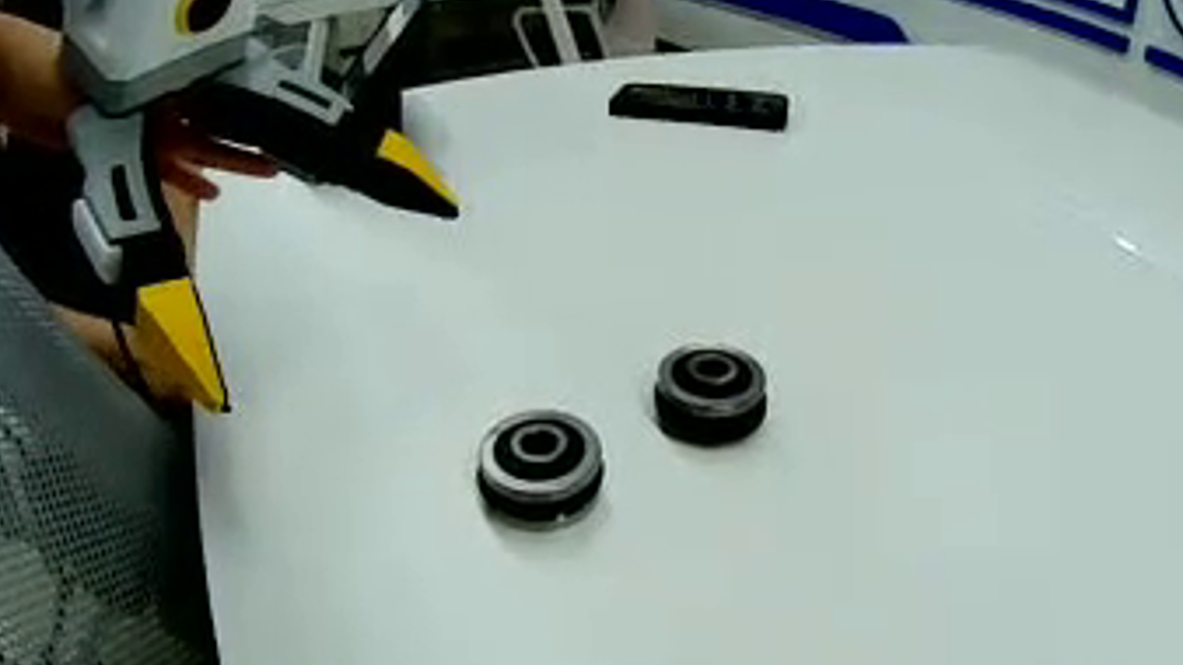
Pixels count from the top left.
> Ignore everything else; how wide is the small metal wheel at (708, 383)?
4 cm
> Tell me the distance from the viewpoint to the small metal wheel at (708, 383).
28 cm
